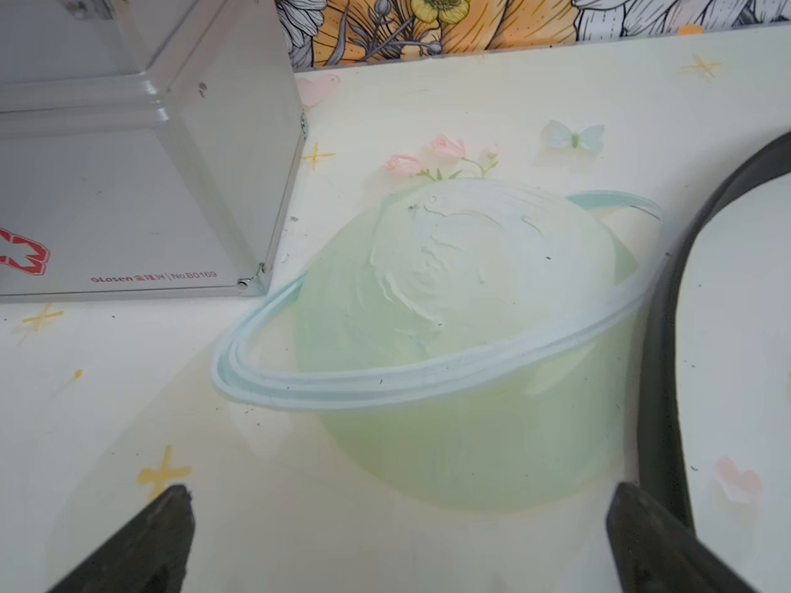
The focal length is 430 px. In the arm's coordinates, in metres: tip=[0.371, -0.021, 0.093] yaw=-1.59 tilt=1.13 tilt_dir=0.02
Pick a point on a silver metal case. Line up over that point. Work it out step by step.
Silver metal case: at (42, 165)
Going straight down, the gripper lands at: (425, 559)
Offset right in the image: about -0.143 m
Offset up in the image: about 0.115 m
Image right, in the arm's axes = (cos(yaw), sin(yaw)) = (cos(-1.59), sin(-1.59)) = (-0.019, -1.000)
Image up, in the arm's axes = (-sin(yaw), cos(yaw)) = (1.000, -0.019)
Move = offset right * image right + offset up * image up = -0.143 * (-0.019, -1.000) + 0.115 * (1.000, -0.019) = (0.118, 0.141) m
Target = tip + move = (0.371, -0.021) + (0.118, 0.141) = (0.489, 0.120) m
Distance to move = sqrt(0.118^2 + 0.141^2) = 0.184 m
Lined up before the move (within 0.02 m)? 0.184 >= 0.02, so no
